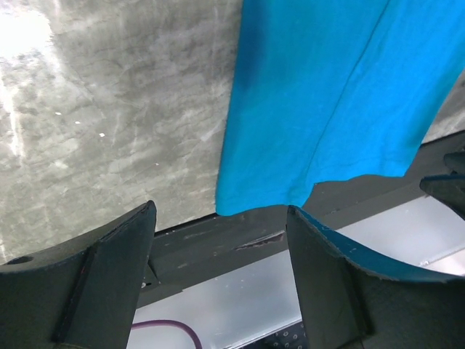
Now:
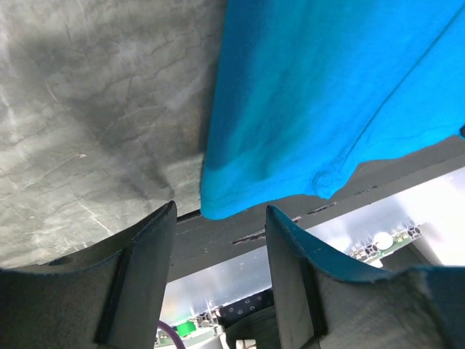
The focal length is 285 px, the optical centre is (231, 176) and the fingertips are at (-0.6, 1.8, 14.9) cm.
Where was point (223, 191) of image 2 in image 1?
[231, 193]
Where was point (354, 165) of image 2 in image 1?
[311, 184]
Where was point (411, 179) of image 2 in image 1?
[367, 207]
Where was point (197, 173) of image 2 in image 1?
[213, 183]
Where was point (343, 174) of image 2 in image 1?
[305, 188]
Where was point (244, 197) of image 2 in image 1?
[244, 201]
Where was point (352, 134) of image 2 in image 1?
[305, 160]
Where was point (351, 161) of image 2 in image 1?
[309, 179]
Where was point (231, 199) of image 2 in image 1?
[235, 201]
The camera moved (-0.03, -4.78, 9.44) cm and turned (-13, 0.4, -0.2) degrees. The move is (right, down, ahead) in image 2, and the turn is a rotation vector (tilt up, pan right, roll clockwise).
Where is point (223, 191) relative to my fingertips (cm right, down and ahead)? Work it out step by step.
Match in image 1: (231, 193)
Lens distortion: small
Corrected for the turn = (231, 193) rotated by (13, -0.4, 0.2) degrees = (229, 128)
Parallax in y = 128 − 191 = -63 px
Pixels from centre = 128 − 176 = -48 px
Depth = (focal length × move down − pixels from centre × move ahead) ÷ parallax = (285 × (-4.78) − (-48) × 9.44) ÷ (-63) = (-1362.3 − (-453.12)) ÷ (-63) = -909.18 ÷ (-63) = 14.4 cm
Right of the camera = (x − centre x) × depth ÷ focal length = (223 − 231) × 14.4 ÷ 285 = -0.4 cm
Down from the camera = (y − centre y) × depth ÷ focal length = (191 − 176) × 14.4 ÷ 285 = 0.8 cm
From the fingertips = (right, down, depth) − fingertips = (-0.4, 0.8, 14.4) − (-0.6, 1.8, 14.9) = (0.2, -1.0, -0.5) cm
Between the fingers? maybe
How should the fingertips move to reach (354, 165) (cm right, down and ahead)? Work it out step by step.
Match in image 1: (311, 184)
Lens distortion: small
Corrected for the turn = (311, 184) rotated by (13, -0.4, 0.2) degrees = (310, 119)
Parallax in y = 119 − 165 = -46 px
Pixels from centre = 119 − 176 = -57 px
Depth = (focal length × move down − pixels from centre × move ahead) ÷ parallax = (285 × (-4.78) − (-57) × 9.44) ÷ (-46) = (-1362.3 − (-538.08)) ÷ (-46) = -824.22 ÷ (-46) = 17.9 cm
Right of the camera = (x − centre x) × depth ÷ focal length = (354 − 231) × 17.9 ÷ 285 = 7.7 cm
Down from the camera = (y − centre y) × depth ÷ focal length = (165 − 176) × 17.9 ÷ 285 = -0.7 cm
From the fingertips = (right, down, depth) − fingertips = (7.7, -0.7, 17.9) − (-0.6, 1.8, 14.9) = (8.3, -2.5, 3.0) cm
Between the fingers? no
